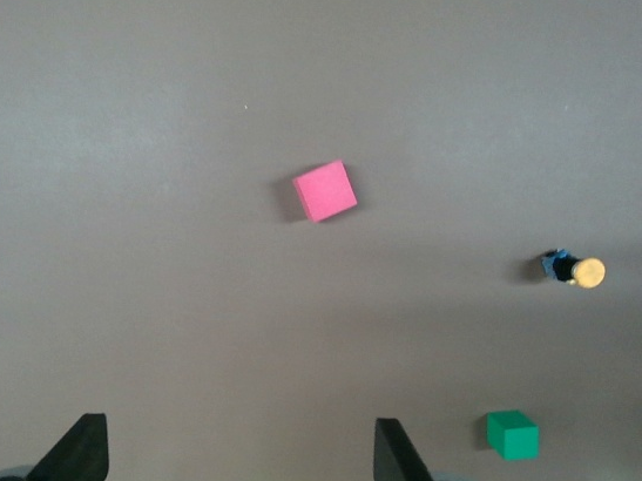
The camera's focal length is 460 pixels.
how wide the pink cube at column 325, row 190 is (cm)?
6.2 cm, roughly.
